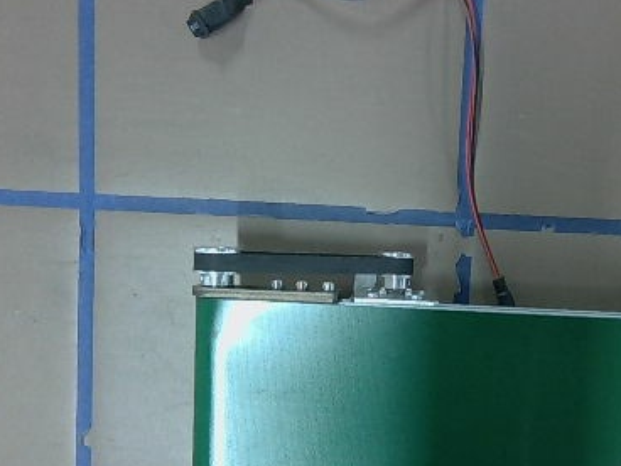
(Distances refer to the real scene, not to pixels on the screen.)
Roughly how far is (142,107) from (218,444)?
0.22 m

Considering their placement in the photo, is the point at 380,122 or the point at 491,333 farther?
the point at 380,122

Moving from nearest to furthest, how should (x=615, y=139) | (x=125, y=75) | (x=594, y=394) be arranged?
(x=594, y=394)
(x=615, y=139)
(x=125, y=75)

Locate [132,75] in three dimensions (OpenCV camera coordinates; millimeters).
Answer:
(-110, -98, 510)

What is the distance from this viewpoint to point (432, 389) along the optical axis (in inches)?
16.74

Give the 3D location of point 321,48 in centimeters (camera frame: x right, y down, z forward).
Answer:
(0.7, -11.4, 49.6)

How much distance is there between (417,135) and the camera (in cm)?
49.1

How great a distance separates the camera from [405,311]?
42.5 centimetres

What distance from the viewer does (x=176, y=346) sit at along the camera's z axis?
515 millimetres

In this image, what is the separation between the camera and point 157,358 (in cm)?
51.6

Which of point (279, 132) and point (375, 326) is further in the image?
point (279, 132)

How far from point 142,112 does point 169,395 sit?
18.2 cm

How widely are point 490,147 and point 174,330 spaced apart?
9.17 inches

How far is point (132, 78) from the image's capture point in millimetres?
510

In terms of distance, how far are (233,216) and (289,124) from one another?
0.07m

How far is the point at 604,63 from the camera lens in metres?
0.48

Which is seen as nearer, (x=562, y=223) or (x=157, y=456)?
(x=562, y=223)

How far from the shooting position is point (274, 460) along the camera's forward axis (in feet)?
1.43

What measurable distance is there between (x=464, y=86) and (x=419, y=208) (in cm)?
8.0

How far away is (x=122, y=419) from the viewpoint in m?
0.52

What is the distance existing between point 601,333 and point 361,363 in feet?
0.44

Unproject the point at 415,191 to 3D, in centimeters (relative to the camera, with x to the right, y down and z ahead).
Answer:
(6.7, -2.6, 49.3)

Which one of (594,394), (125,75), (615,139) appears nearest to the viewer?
(594,394)
